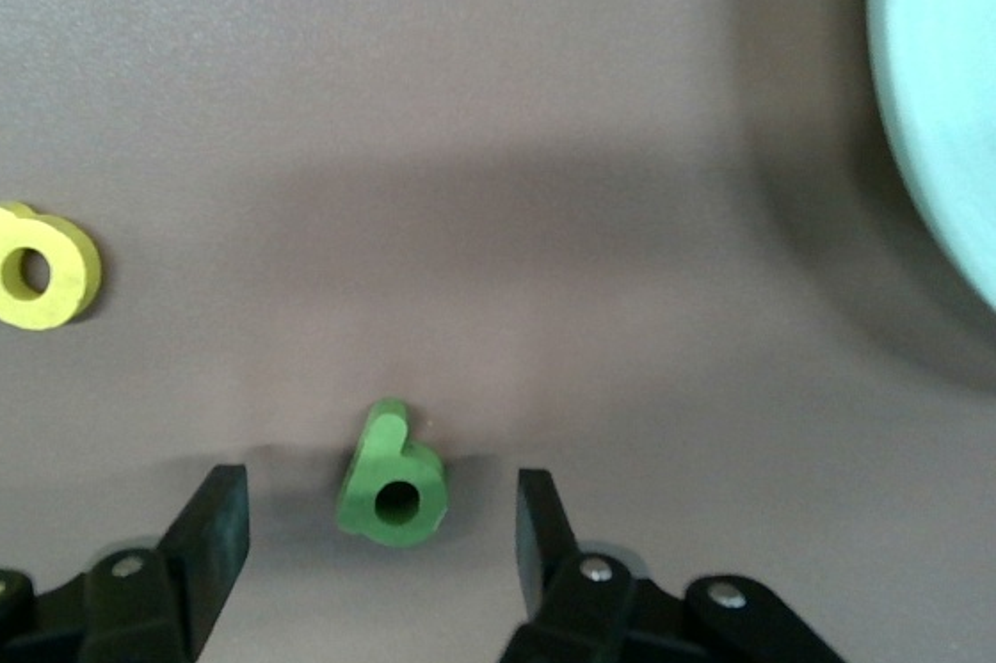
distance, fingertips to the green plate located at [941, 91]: 14.8cm
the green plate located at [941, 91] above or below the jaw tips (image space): above
